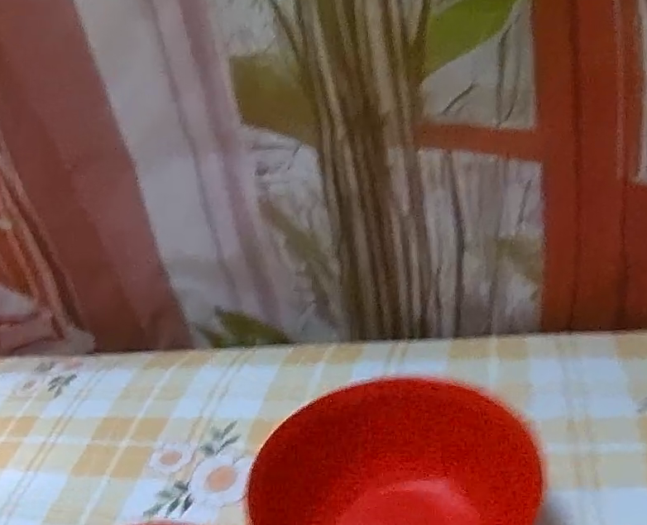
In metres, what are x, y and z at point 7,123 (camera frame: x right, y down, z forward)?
(-0.252, -0.126, 0.452)

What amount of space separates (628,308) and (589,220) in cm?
7.3

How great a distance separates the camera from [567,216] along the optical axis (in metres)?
0.385

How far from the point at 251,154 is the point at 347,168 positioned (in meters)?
0.069

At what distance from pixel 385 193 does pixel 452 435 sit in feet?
0.645

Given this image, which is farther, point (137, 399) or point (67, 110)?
point (67, 110)

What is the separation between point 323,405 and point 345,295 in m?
0.202

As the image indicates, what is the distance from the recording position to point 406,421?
10.93 inches

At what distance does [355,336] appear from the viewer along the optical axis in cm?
49.2

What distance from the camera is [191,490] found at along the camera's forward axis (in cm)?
31.1

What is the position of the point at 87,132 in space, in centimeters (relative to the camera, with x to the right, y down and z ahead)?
(-17.8, -10.7, 44.7)

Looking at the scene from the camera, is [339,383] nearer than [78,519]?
No

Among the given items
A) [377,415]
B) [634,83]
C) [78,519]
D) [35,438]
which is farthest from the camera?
[35,438]

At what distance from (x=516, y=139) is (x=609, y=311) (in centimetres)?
14.0

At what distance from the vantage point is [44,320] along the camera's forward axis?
0.572 metres

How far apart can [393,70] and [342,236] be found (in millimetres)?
129

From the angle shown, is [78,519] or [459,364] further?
[459,364]

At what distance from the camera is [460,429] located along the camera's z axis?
0.265m

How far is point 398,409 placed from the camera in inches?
10.93

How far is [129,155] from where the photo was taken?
45.3 centimetres

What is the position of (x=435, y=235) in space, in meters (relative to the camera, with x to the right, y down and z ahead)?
(0.076, -0.020, 0.421)

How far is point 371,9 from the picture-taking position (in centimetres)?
35.2

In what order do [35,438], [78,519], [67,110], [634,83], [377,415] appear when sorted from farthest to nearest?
[67,110], [35,438], [634,83], [78,519], [377,415]
